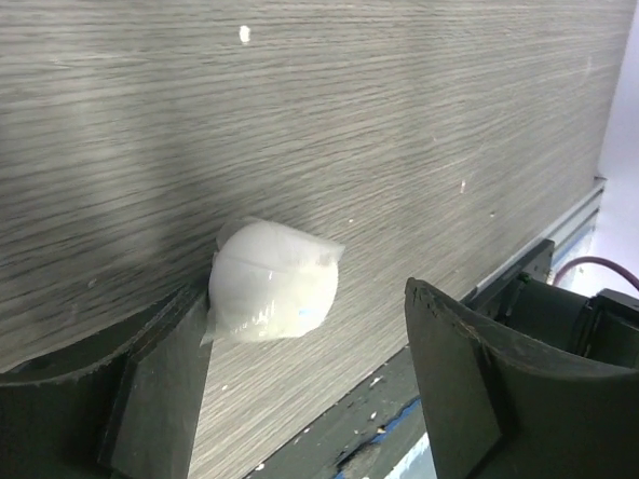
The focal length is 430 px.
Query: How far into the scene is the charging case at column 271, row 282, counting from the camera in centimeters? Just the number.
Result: 12.8
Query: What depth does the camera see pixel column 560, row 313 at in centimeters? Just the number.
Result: 34.1
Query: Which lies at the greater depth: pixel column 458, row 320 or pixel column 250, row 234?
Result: pixel column 250, row 234
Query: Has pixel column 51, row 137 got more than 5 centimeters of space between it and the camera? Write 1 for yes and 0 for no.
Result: 1
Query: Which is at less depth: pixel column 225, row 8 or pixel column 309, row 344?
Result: pixel column 225, row 8
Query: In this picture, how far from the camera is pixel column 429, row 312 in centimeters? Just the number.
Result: 12.0
